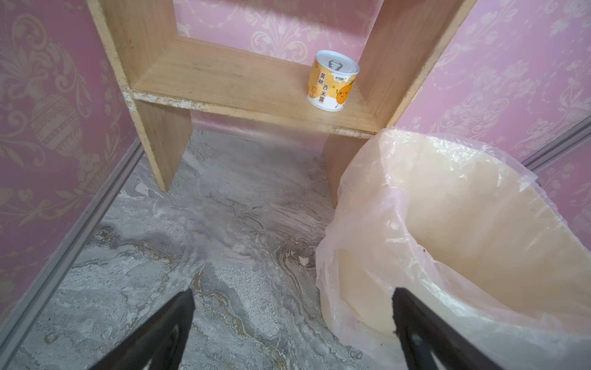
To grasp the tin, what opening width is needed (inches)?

2.7 inches.

